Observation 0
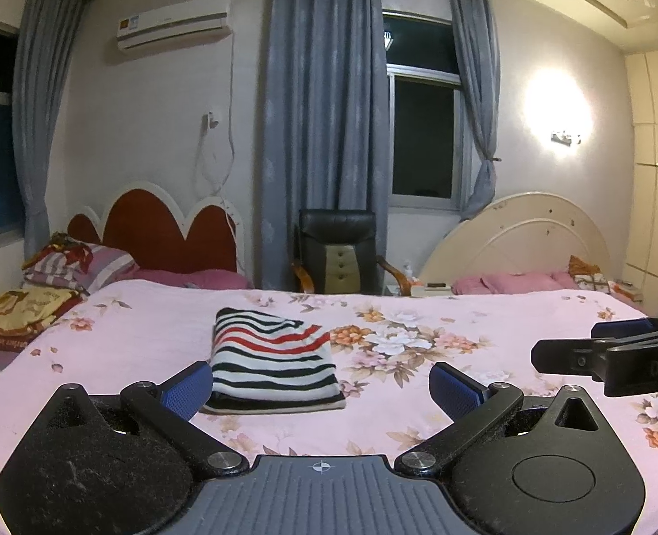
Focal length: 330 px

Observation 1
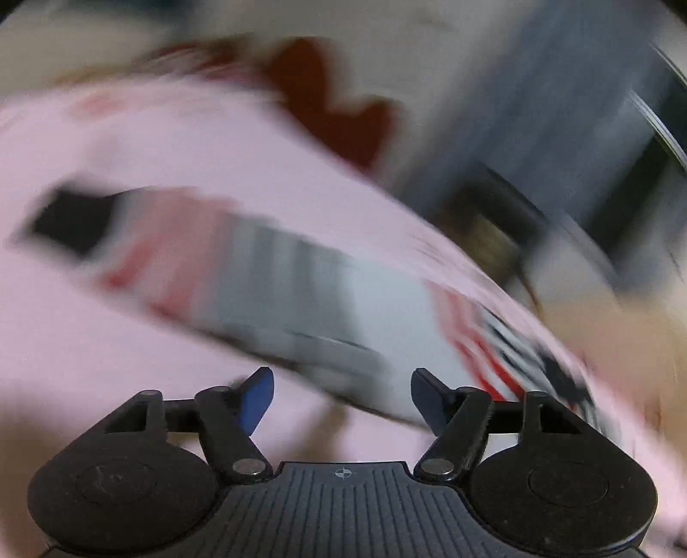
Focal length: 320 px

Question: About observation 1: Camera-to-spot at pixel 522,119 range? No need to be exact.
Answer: The estimated depth of the spot at pixel 522,119 from the camera is 1.2 m.

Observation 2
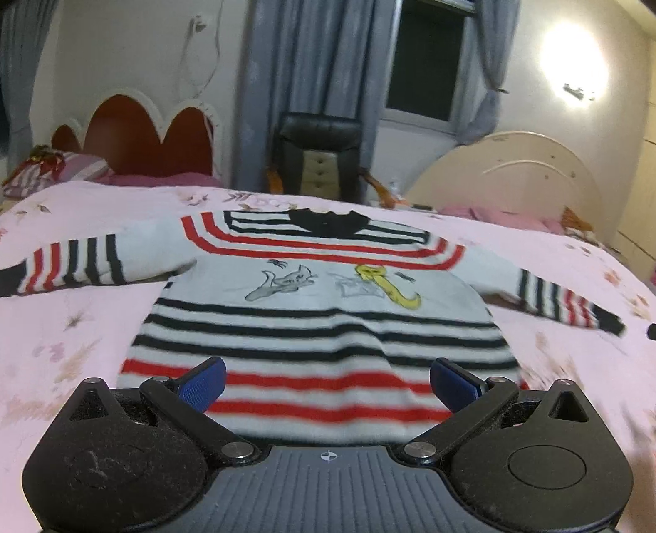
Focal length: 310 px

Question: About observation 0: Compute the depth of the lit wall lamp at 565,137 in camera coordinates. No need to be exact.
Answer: The camera's distance to the lit wall lamp at 565,137 comes out to 2.0 m.

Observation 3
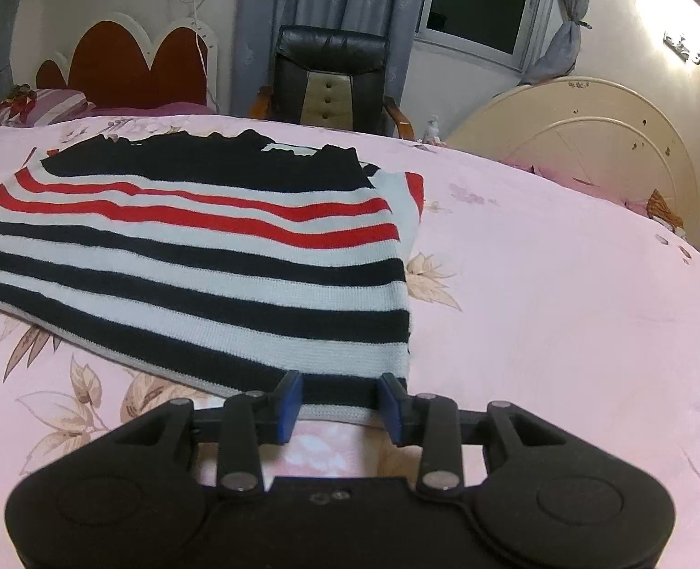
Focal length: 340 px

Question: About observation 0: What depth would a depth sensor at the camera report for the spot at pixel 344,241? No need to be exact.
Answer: The camera's distance to the spot at pixel 344,241 comes out to 1.9 m.

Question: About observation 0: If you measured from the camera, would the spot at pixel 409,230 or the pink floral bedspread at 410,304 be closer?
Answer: Of the pink floral bedspread at 410,304 and the spot at pixel 409,230, the one nearer the lens is the pink floral bedspread at 410,304.

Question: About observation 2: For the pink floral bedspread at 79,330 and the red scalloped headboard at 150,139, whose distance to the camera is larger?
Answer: Out of the pink floral bedspread at 79,330 and the red scalloped headboard at 150,139, the one further from the camera is the red scalloped headboard.

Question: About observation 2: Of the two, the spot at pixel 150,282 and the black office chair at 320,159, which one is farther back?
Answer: Comparing the black office chair at 320,159 and the spot at pixel 150,282, the more distant object is the black office chair at 320,159.

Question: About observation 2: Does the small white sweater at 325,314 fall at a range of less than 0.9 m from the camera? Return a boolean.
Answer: true

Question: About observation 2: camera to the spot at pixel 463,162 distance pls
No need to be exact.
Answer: Along the camera's viewing axis, the spot at pixel 463,162 is 1.8 m out.

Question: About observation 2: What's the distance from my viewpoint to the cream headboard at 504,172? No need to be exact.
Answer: The photo places the cream headboard at 504,172 at a depth of 1.8 m.

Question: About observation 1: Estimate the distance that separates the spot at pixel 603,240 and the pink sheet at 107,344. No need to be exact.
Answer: The straight-line distance between the spot at pixel 603,240 and the pink sheet at 107,344 is 2.1 m.

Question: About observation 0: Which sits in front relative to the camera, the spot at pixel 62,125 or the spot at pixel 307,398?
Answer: In the comparison between the spot at pixel 62,125 and the spot at pixel 307,398, the closer to the camera is the spot at pixel 307,398.

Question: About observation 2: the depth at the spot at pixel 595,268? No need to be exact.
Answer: The estimated depth of the spot at pixel 595,268 from the camera is 0.6 m.

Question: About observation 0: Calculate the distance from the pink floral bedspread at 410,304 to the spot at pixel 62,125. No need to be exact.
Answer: Taking depth into account, the pink floral bedspread at 410,304 and the spot at pixel 62,125 are 2.7 m apart.

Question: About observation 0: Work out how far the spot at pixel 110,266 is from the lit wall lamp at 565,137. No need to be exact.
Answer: The 3D distance between the spot at pixel 110,266 and the lit wall lamp at 565,137 comes to 3.3 m.

